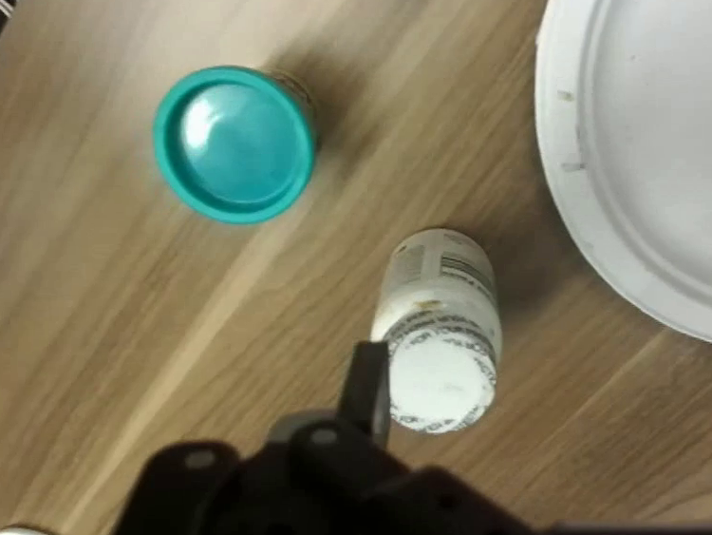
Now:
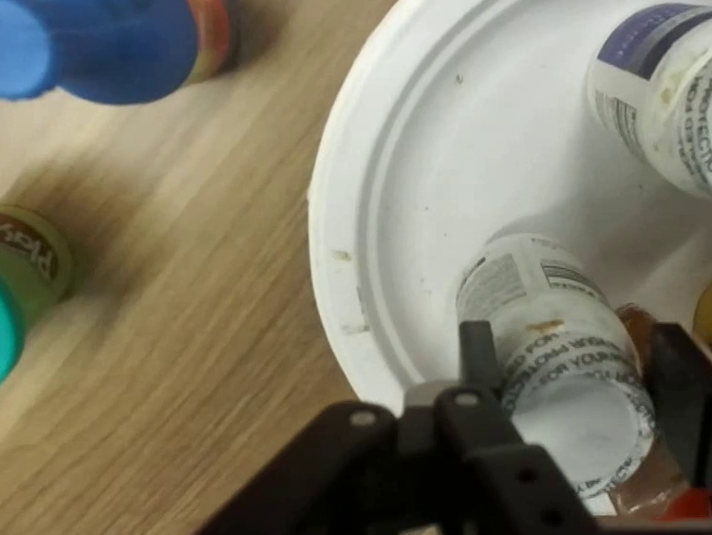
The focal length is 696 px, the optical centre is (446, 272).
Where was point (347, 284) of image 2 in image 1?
[569, 124]
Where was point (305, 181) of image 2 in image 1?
[530, 31]
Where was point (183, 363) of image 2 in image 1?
[408, 213]
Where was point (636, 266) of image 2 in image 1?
out of view
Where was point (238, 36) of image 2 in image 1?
out of view
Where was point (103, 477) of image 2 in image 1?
[333, 320]
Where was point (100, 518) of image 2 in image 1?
[329, 358]
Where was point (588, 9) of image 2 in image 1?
out of view
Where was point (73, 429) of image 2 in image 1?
[311, 275]
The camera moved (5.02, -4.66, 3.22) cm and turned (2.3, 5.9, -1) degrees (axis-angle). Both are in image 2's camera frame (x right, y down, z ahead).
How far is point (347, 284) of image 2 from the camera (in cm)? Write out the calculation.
Match in image 1: (569, 124)
Lens distortion: small
Without the rotation = (569, 124) rotated by (-2.3, -5.9, 1) degrees = (498, 156)
Disparity in x = 498 − 347 = 151 px
Pixels from centre = 498 − 446 = 52 px
Depth = (focal length × move right − pixels from centre × move ahead) / disparity = (696 × 5.02 − 52 × 3.22) / 151 = (3493.92 − 167.44) / 151 = 3326.48 / 151 = 22.0 cm
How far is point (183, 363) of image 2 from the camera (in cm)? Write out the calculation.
Match in image 1: (408, 213)
Lens distortion: small
Without the rotation = (408, 213) rotated by (-2.3, -5.9, 1) degrees = (336, 239)
Disparity in x = 336 − 183 = 153 px
Pixels from centre = 336 − 446 = -110 px
Depth = (focal length × move right − pixels from centre × move ahead) / disparity = (696 × 5.02 − (-110) × 3.22) / 153 = (3493.92 − (-354.2)) / 153 = 3848.12 / 153 = 25.2 cm
